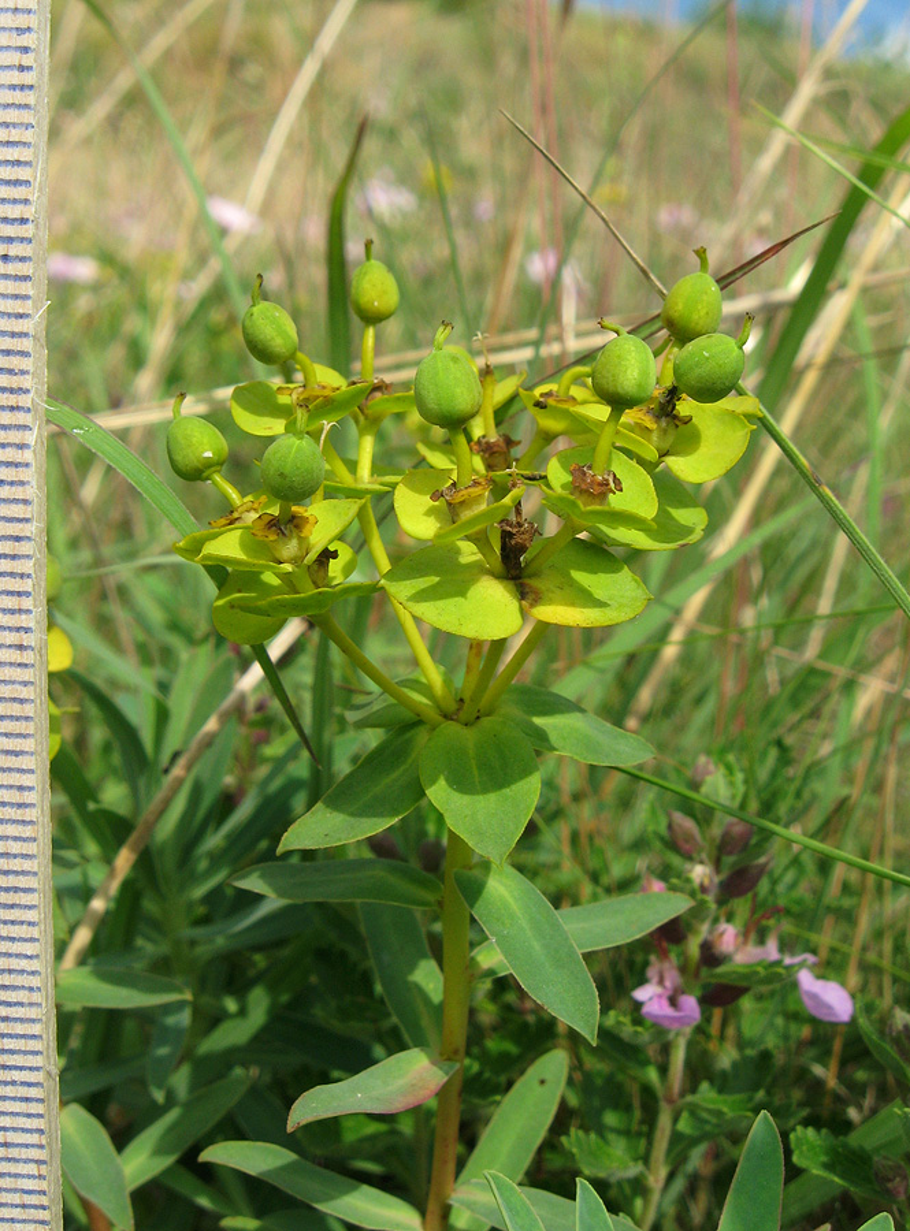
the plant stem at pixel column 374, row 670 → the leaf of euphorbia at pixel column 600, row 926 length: 2.5 cm
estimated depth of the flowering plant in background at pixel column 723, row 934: 11.5 cm
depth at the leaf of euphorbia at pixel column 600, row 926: 10.3 cm
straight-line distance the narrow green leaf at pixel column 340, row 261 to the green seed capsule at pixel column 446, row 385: 4.3 cm
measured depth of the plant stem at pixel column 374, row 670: 9.3 cm
